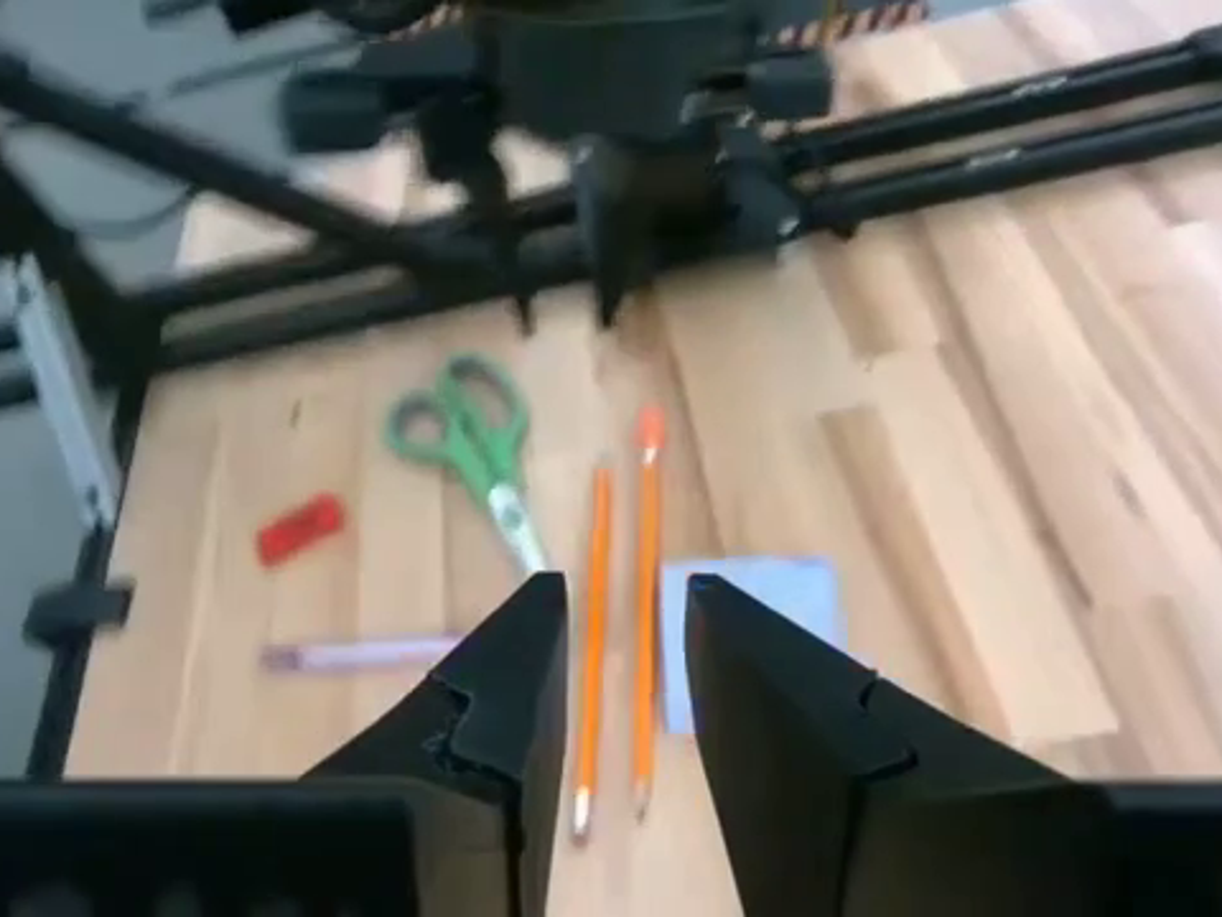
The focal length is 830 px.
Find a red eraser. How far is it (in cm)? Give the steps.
Position in the image: (311, 520)
Opposite edges: (258, 551), (340, 505)
Span in pixels = sqrt((340 - 258)^2 + (551 - 505)^2) = 94 px
Actual span ≈ 5.1 cm
Distance from the camera = focal length * actual span / span in pixels = 830 * 5.1 / 94 = 45.0 cm
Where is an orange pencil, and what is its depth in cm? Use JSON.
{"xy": [604, 475], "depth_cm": 43.6}
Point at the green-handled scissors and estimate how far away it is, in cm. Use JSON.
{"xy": [474, 447], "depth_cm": 46.0}
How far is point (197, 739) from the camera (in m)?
0.40
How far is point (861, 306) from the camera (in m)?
0.47
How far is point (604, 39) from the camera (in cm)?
23.6
